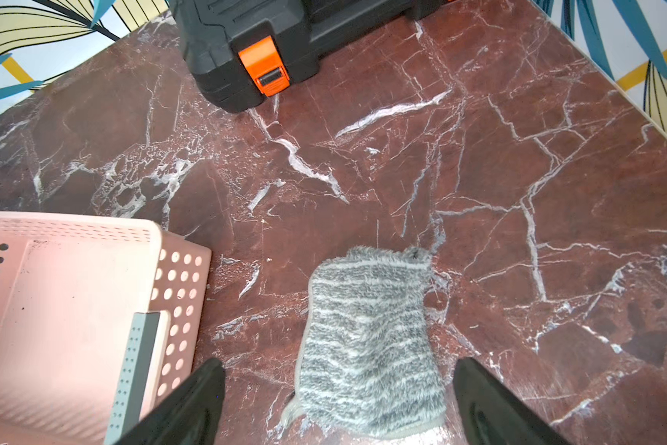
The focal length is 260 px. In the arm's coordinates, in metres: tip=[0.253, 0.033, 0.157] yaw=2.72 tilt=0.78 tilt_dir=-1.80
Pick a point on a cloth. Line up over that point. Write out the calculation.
Cloth: at (368, 339)
Where the gripper would land: (365, 340)
Offset right in the image ≈ 0.002 m
Offset up in the image ≈ 0.001 m
Image right, in the arm's axes = (cos(yaw), sin(yaw)) = (cos(2.72), sin(2.72)) = (-0.912, 0.409)
Image up, in the arm's axes = (-sin(yaw), cos(yaw)) = (-0.409, -0.912)
Move = offset right × image right + offset up × image up = 0.002 × (-0.912, 0.409) + 0.001 × (-0.409, -0.912) = (-0.002, 0.000) m
Target = tip + move = (0.253, 0.033) + (-0.002, 0.000) = (0.251, 0.033) m
Distance to move = √((-0.002)² + 0.000²) = 0.002 m
Already lined up (within 0.02 m)? 0.002 < 0.02, so yes
